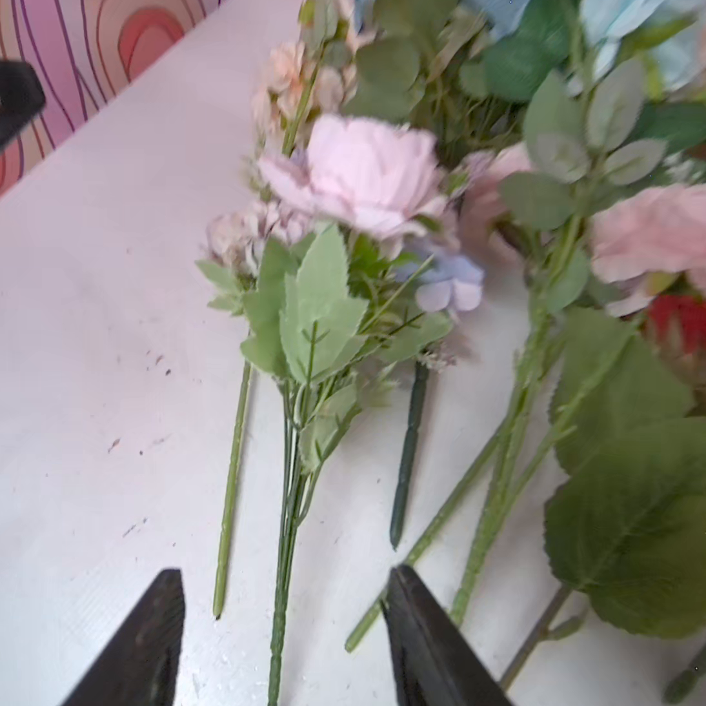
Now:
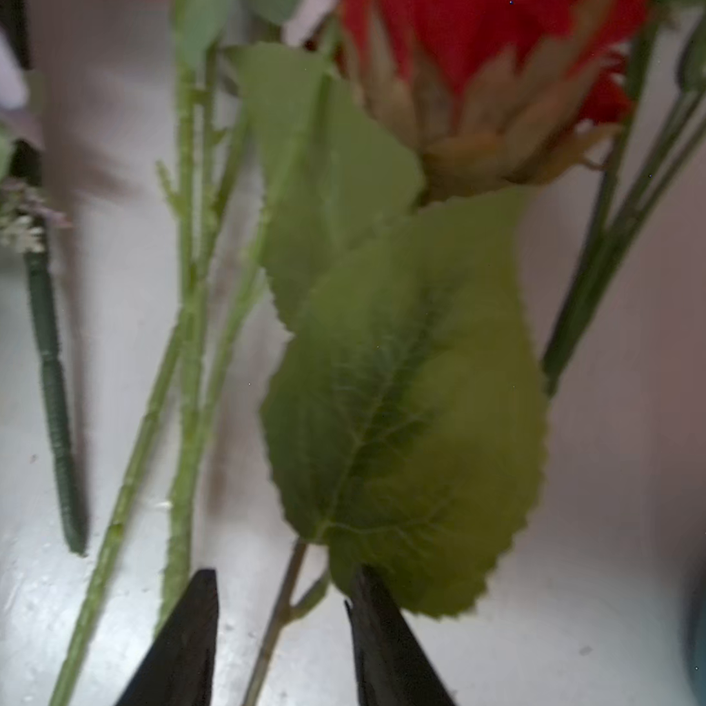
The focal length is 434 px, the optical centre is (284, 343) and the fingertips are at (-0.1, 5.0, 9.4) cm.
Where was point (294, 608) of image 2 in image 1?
[551, 631]
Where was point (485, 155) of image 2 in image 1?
out of view
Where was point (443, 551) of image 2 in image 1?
[680, 597]
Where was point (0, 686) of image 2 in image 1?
[322, 606]
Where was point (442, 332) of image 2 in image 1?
[698, 485]
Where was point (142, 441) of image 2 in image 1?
[455, 493]
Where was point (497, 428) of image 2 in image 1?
out of view
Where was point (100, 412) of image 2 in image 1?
[424, 470]
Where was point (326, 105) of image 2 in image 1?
[627, 349]
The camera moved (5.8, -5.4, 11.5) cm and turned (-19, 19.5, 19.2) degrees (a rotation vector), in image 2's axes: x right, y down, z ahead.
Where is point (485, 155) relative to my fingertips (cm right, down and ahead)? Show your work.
Match in image 1: out of view, so can't triangulate
Depth by eye ≈ 9.5 cm
Right of the camera ≈ 4.4 cm
Down from the camera ≈ -3.9 cm
From the fingertips = (right, down, depth) − fingertips = (4.4, -3.9, 9.5) − (-0.1, 5.0, 9.4) = (4.5, -8.9, 0.1) cm
Between the fingers? no
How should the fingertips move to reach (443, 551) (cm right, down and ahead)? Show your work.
Match in image 1: (680, 597)
Lens distortion: small
With the camera's turn undone = (680, 597) rotated by (19, -19.5, -19.2) degrees = (473, 319)
Disparity in y = 319 − 551 = -232 px
Pixels from centre = 319 − 343 = -24 px
Depth = (focal length × move down − pixels from centre × move ahead) / disparity = (434 × (-5.4) − (-24) × 11.5) / (-232) = (-2343.6 − (-276)) / (-232) = -2067.6 / (-232) = 8.9 cm
Right of the camera ≈ 3.3 cm
Down from the camera ≈ 4.0 cm
From the fingertips = (right, down, depth) − fingertips = (3.3, 4.0, 8.9) − (-0.1, 5.0, 9.4) = (3.4, -1.0, -0.5) cm
Between the fingers? maybe
